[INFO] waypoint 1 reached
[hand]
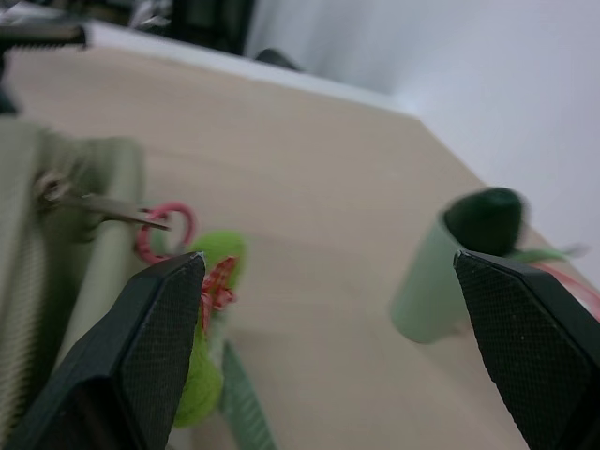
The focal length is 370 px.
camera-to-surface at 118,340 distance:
61 millimetres
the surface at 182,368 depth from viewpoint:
84 millimetres
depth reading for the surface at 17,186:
103 millimetres
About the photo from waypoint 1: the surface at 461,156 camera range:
720 millimetres
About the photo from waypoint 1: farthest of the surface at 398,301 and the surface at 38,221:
the surface at 398,301
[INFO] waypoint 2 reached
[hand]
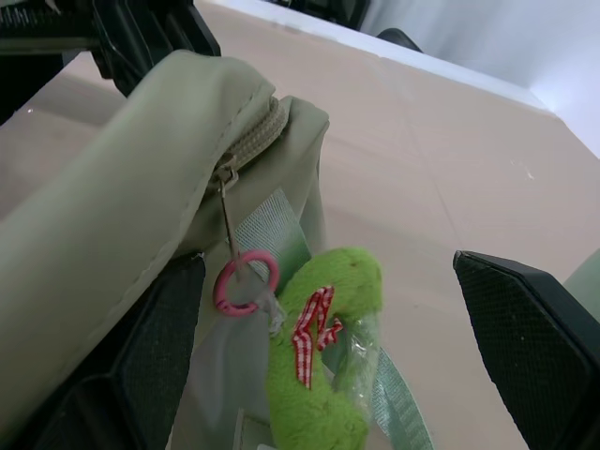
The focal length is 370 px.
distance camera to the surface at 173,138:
75 millimetres
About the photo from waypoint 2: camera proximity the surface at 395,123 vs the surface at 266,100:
the surface at 266,100
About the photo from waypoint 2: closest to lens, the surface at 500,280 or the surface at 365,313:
the surface at 500,280
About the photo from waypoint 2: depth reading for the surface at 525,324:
70 millimetres
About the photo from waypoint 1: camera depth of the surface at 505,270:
81 millimetres
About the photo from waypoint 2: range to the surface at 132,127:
73 millimetres
